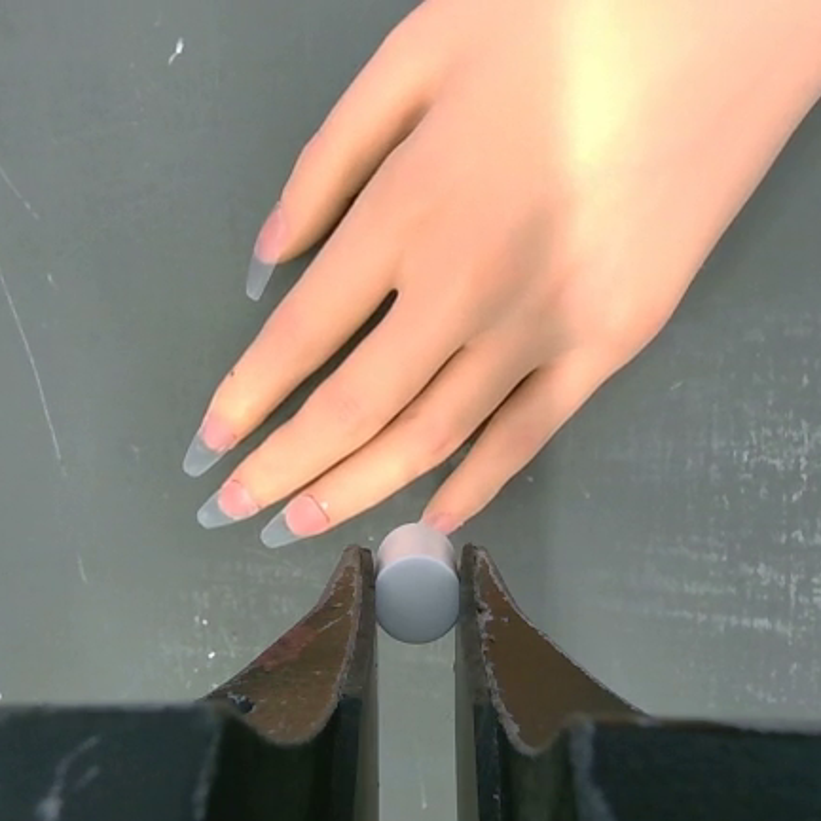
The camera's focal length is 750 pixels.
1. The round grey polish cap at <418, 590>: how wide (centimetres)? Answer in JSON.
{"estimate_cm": 1.4}
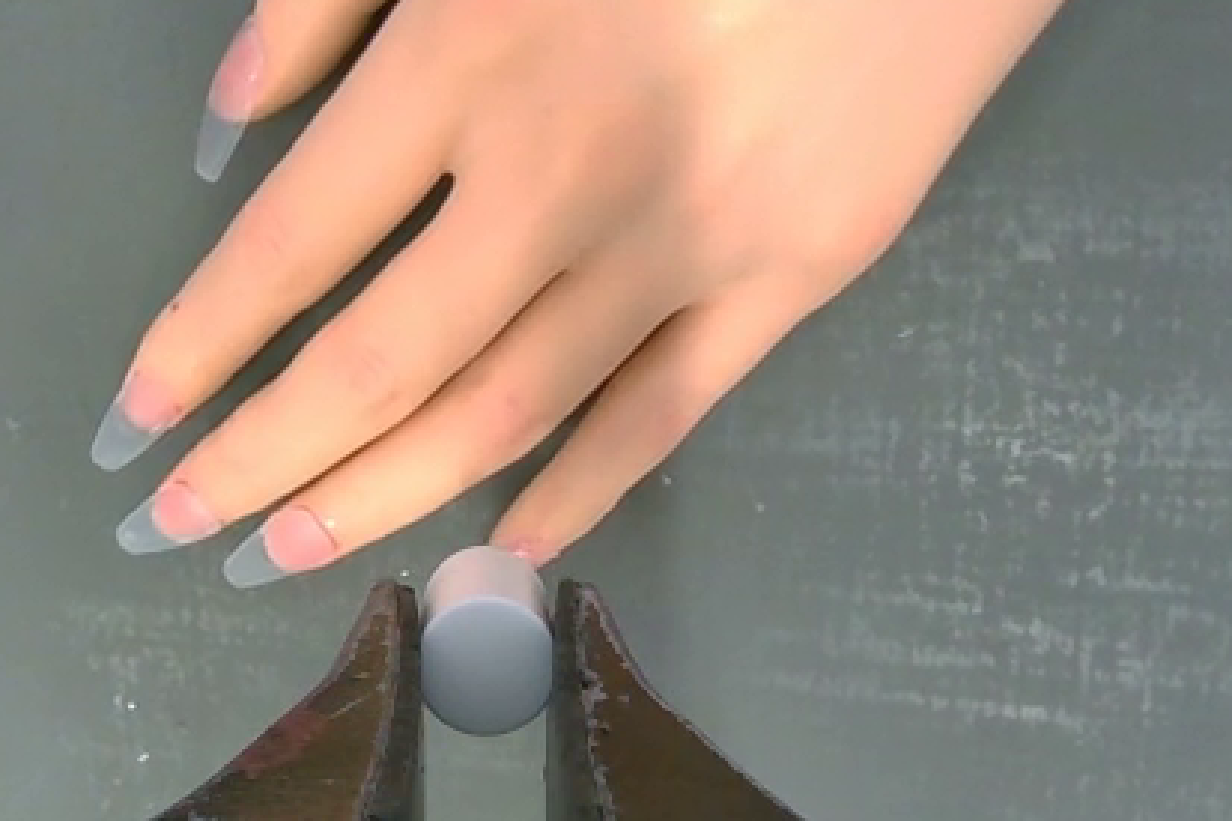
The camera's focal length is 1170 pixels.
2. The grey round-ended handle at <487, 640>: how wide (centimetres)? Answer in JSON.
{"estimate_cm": 1.4}
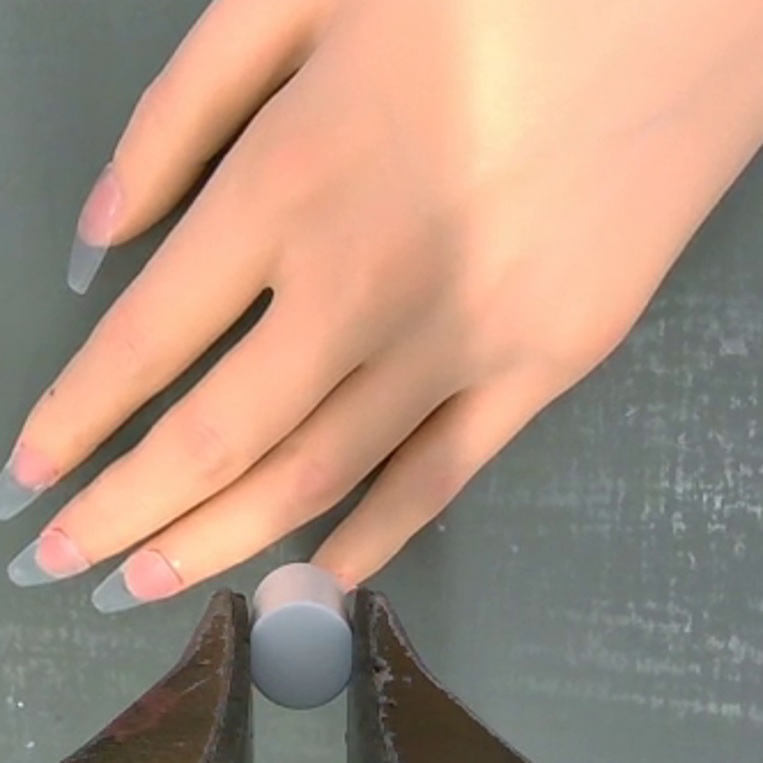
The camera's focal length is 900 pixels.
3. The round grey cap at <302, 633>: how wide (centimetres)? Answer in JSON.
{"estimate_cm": 1.4}
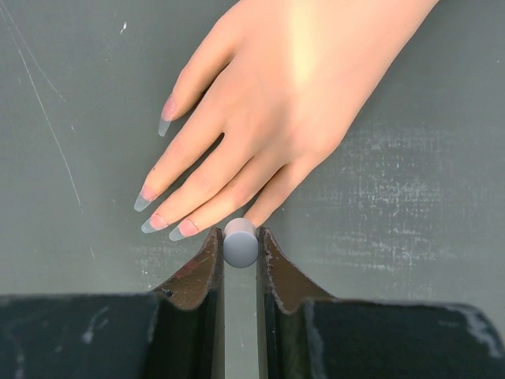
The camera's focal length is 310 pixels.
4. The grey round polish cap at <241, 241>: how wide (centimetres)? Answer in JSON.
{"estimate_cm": 1.4}
